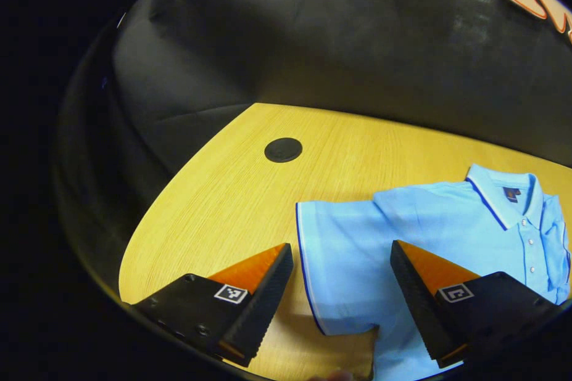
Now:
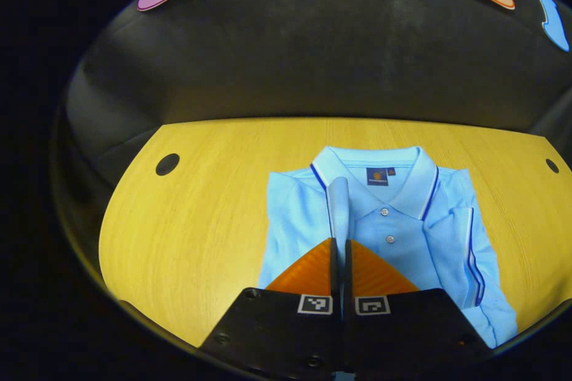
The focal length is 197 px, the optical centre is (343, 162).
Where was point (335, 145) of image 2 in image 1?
[475, 162]
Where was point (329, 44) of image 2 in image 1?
[490, 71]
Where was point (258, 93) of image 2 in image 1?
[410, 95]
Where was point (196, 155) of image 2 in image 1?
[328, 146]
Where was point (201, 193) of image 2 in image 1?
[359, 195]
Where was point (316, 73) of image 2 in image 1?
[470, 93]
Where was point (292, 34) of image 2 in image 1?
[467, 52]
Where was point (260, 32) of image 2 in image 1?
[440, 38]
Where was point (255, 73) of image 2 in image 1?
[418, 74]
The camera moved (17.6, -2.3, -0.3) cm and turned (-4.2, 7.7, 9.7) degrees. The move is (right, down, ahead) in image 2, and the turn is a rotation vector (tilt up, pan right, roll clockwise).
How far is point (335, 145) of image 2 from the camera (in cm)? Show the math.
In image 1: (475, 162)
Lens distortion: too large to triangulate
Estimated depth ≈ 28.4 cm
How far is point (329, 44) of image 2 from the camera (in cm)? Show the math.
In image 1: (490, 71)
Lens distortion: too large to triangulate
Estimated depth ≈ 21.2 cm
